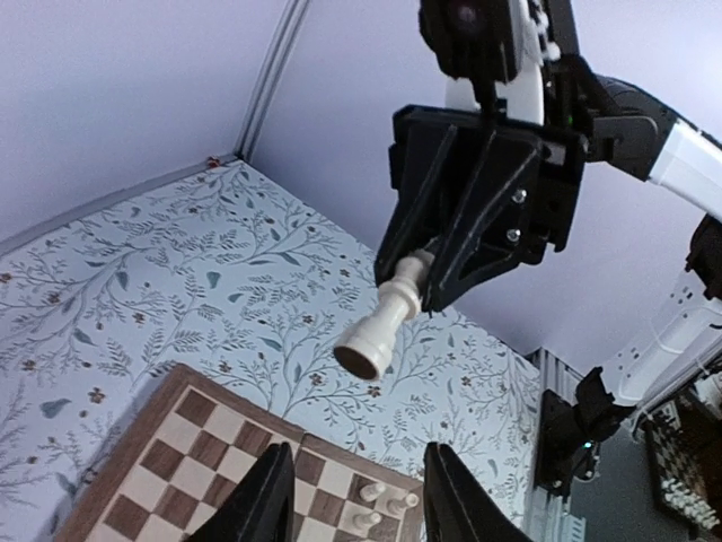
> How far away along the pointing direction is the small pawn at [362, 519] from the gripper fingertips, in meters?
0.107 meters.
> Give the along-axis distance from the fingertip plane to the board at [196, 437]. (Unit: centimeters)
Roughly 13.9 centimeters.
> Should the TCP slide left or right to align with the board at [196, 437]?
It's left for the board at [196, 437].
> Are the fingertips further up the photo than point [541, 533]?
Yes.
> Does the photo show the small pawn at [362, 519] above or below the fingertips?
The small pawn at [362, 519] appears below the fingertips in the photo.
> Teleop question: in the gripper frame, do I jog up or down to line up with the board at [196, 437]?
Move the gripper down.
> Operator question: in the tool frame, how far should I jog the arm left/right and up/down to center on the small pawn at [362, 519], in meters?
Move 0.004 meters right and 0.249 meters down.
